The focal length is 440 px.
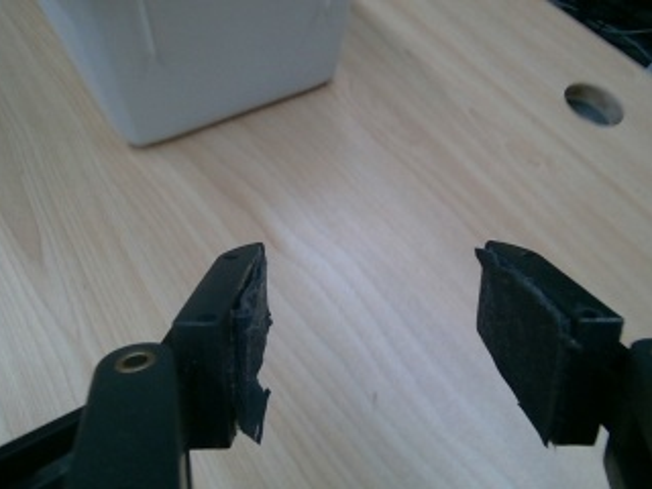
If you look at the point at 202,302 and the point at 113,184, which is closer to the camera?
the point at 202,302

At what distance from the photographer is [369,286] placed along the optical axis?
0.805 feet

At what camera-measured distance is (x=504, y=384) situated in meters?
0.23

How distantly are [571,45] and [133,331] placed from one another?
0.42m

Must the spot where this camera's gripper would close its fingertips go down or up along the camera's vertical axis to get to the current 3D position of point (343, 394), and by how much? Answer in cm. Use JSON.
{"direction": "down", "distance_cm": 6.4}

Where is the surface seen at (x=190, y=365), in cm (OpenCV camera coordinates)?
(-2.2, 1.9, 7.1)

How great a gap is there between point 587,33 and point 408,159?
0.26m

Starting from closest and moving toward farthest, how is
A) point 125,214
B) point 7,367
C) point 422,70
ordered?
point 7,367, point 125,214, point 422,70

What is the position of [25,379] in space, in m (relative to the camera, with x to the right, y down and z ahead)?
(-0.135, 0.061, 0.200)

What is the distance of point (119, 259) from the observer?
0.23 meters

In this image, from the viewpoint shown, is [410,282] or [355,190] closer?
[410,282]

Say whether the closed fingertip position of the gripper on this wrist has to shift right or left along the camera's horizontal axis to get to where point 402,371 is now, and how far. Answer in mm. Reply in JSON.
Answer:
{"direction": "right", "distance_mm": 28}

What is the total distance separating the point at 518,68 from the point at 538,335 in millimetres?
351

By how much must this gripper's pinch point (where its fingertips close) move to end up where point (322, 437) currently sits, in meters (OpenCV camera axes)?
(-0.013, 0.080, 0.091)

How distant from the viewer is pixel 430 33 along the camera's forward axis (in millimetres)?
371

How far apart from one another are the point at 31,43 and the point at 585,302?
375mm

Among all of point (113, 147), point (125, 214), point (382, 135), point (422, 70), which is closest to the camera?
point (125, 214)

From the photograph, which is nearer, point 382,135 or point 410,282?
point 410,282

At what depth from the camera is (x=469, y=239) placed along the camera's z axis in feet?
0.89

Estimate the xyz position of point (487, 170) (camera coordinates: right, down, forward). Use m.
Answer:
(0.111, -0.051, 0.300)

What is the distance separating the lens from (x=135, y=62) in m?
0.23

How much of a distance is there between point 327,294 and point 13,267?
161 millimetres

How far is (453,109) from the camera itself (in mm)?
327

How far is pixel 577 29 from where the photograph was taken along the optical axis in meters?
0.40

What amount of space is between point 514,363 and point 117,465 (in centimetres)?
6.9

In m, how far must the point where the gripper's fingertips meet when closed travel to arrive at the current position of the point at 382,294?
0.13

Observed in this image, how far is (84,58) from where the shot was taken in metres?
0.23
